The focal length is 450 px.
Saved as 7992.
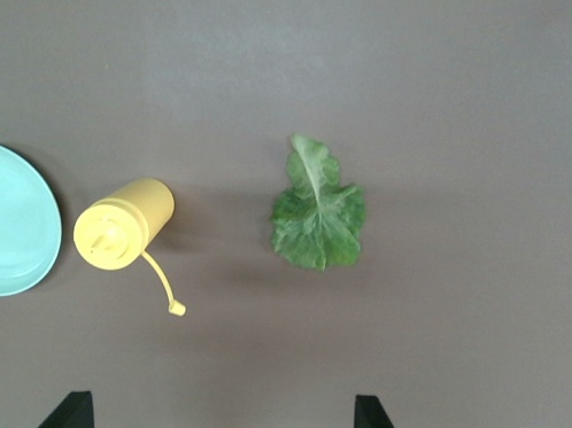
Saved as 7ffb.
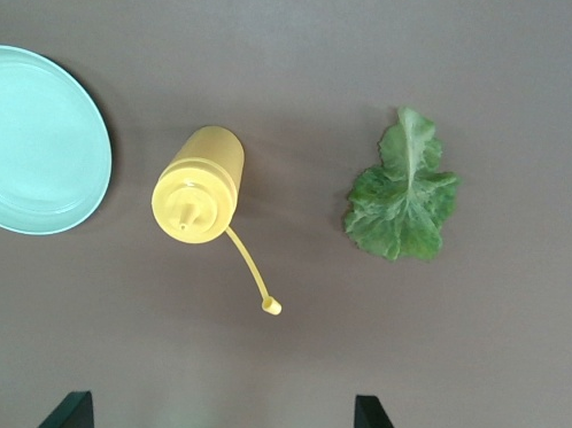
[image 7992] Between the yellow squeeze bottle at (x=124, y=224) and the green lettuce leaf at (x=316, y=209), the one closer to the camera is the yellow squeeze bottle.
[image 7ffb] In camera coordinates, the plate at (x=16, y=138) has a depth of 0.480m.
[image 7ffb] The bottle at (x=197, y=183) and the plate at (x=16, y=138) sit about 0.277m from each other.
